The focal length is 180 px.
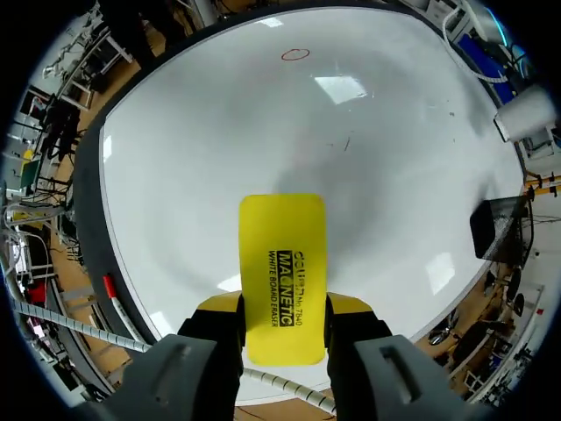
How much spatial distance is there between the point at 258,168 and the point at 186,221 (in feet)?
0.316

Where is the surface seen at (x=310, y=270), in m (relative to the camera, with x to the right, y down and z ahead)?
(0.013, 0.028, 0.091)

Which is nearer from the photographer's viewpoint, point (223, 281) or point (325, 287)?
point (325, 287)

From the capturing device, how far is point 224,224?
0.178 meters

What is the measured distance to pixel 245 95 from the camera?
0.602 ft

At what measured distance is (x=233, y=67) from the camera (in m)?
0.187

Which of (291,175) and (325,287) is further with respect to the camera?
(291,175)

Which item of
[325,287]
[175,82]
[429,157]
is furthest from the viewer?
[175,82]

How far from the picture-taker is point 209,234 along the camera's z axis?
179 mm

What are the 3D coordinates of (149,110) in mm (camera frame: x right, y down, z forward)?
(-209, -161, 193)

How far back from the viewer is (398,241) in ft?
0.551

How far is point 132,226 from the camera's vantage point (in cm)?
18.5

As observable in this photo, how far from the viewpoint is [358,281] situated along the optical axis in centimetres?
16.9

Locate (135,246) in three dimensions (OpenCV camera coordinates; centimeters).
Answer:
(-19.9, 4.3, 18.4)

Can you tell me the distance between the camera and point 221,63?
0.189m

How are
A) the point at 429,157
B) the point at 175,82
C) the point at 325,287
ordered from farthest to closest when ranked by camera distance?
the point at 175,82, the point at 429,157, the point at 325,287

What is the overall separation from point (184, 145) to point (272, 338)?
0.213 meters

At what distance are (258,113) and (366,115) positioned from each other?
124mm

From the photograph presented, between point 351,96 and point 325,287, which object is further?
point 351,96

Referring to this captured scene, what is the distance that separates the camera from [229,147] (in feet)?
0.595

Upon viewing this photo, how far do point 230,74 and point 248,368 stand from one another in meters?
0.382

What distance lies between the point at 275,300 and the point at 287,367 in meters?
0.162

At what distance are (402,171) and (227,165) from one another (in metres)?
0.190
